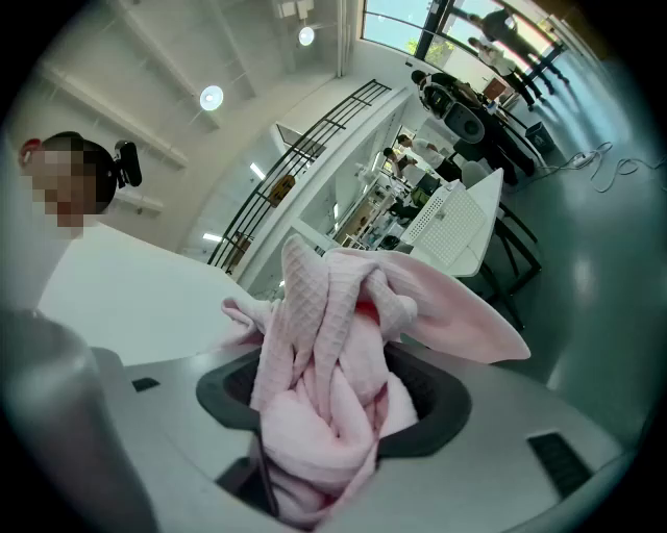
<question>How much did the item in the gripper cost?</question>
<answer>Can't tell from the photo.</answer>
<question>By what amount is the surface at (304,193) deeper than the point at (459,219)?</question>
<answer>268 cm.</answer>
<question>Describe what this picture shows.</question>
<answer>A wide-angle view from a gripper shows a bunched-up pink cloth held in front of the camera, with people, white tables and a railed upper level in a bright room behind it.</answer>
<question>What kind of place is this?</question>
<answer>It is a bright, high-ceilinged indoor workspace with a smooth, shiny floor.</answer>
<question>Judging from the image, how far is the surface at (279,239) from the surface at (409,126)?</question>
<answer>601 cm.</answer>
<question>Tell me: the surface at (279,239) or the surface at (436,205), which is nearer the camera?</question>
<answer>The surface at (436,205).</answer>
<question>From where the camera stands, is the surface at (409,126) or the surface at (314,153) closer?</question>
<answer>The surface at (314,153).</answer>
